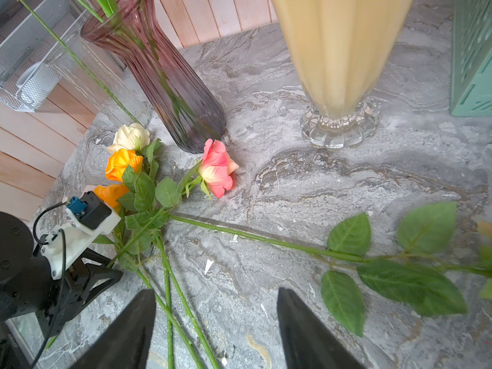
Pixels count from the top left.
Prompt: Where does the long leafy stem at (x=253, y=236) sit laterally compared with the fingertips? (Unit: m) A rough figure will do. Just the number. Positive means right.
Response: +0.04

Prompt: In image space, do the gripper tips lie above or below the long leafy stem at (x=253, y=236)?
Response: below

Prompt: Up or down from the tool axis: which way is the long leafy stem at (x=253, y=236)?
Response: down

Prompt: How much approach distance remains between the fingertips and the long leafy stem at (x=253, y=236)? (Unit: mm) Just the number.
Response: 147

